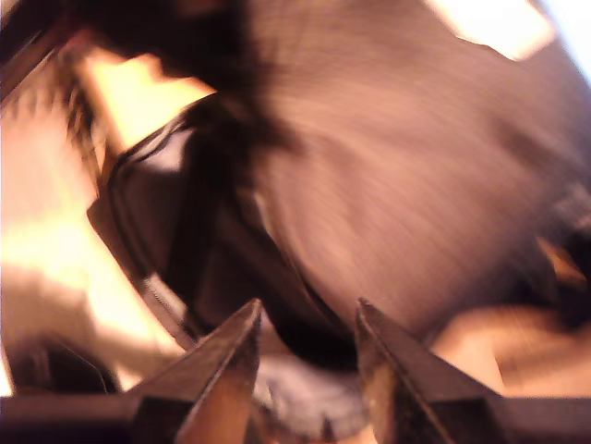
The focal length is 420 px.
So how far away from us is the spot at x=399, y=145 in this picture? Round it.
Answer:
25 cm.
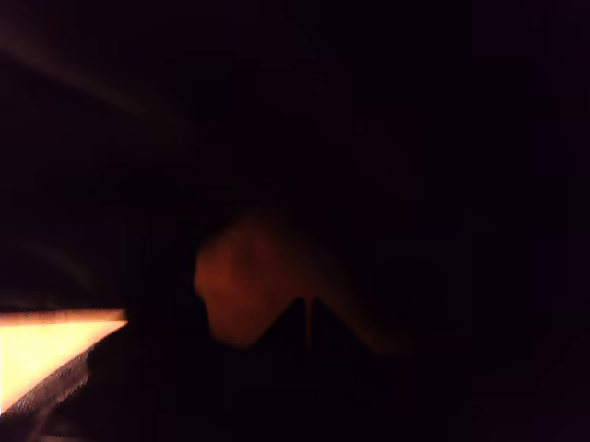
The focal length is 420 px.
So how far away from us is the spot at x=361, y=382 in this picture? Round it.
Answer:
8 cm.
